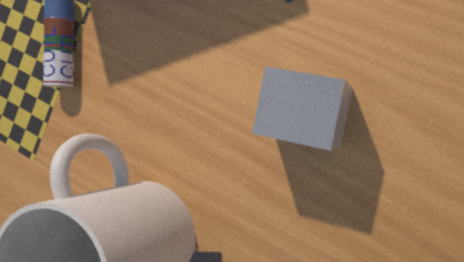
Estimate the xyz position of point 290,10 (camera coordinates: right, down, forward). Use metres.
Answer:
(0.039, -0.080, 0.274)

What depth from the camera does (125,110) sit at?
0.32 m

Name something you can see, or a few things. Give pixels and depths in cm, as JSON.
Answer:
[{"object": "block", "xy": [302, 107], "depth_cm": 22.5}, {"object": "battery", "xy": [58, 40], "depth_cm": 32.0}, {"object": "mug", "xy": [66, 260], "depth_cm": 28.8}]

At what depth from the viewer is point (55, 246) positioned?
0.925ft

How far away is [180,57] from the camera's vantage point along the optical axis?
11.97 inches

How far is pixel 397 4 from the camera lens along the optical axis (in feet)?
0.82

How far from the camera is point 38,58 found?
351 millimetres

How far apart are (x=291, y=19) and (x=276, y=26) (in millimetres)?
11

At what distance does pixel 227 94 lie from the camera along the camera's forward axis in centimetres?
29.1

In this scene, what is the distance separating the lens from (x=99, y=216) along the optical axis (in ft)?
0.75

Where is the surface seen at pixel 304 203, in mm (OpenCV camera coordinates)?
(48, 48, 271)

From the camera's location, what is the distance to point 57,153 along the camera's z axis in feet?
0.80
